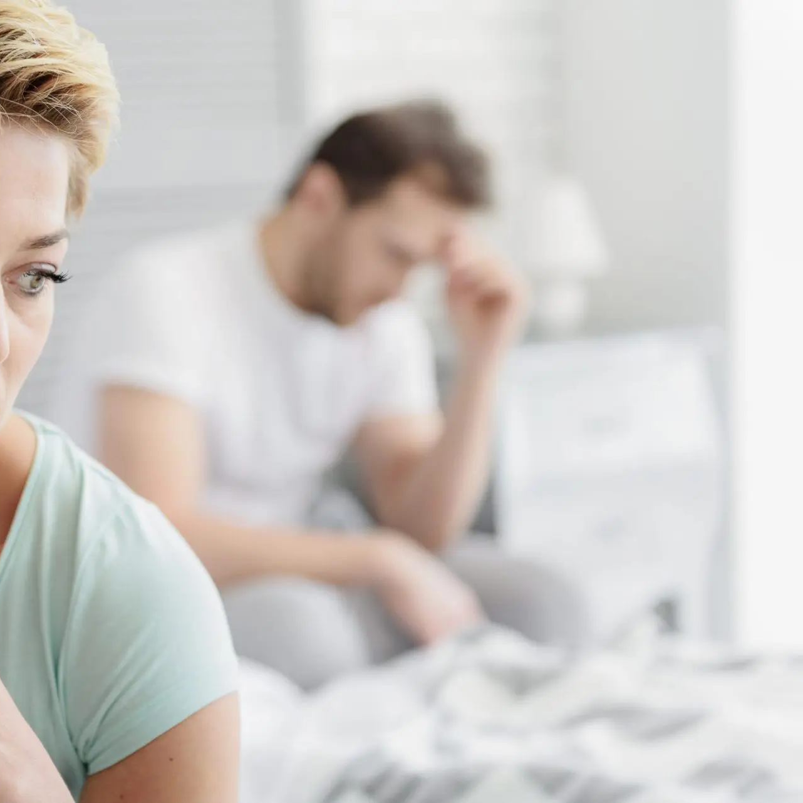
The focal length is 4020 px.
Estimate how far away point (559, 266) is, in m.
4.463
